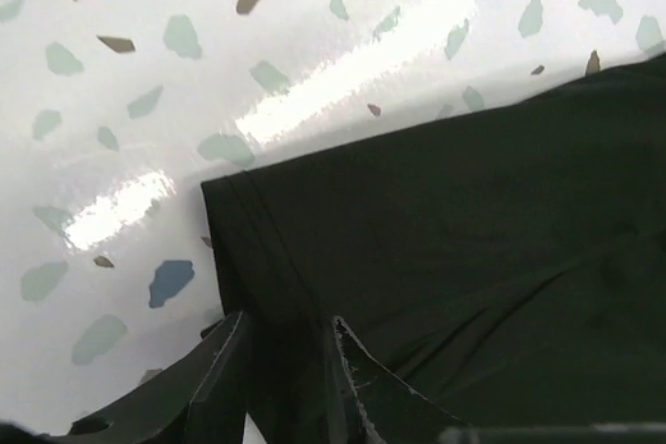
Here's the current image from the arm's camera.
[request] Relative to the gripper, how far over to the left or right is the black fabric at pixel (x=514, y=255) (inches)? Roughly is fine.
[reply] 3 inches right to line up with the black fabric at pixel (x=514, y=255).
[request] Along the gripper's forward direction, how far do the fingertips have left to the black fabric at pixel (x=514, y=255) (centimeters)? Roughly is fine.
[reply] The black fabric at pixel (x=514, y=255) is 4 centimeters ahead.
